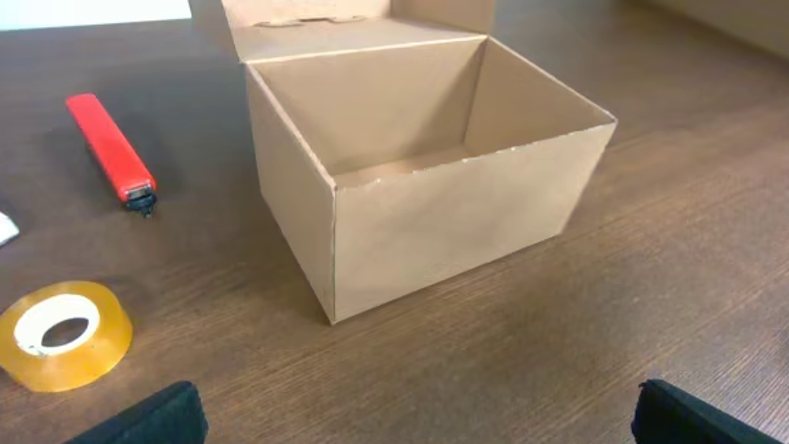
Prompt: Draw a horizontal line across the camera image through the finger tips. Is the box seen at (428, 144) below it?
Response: No.

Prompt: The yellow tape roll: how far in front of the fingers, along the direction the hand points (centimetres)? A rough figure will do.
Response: The approach-axis offset between the TCP and the yellow tape roll is 9 cm.

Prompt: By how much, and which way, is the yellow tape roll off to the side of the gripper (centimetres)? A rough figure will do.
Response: Seen from the wrist camera, the yellow tape roll is offset from the fingertips by 18 cm to the left.

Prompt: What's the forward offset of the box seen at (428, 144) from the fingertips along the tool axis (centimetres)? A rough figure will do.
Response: Along where the gripper points, the separation between its tips and the box seen at (428, 144) is 32 cm.

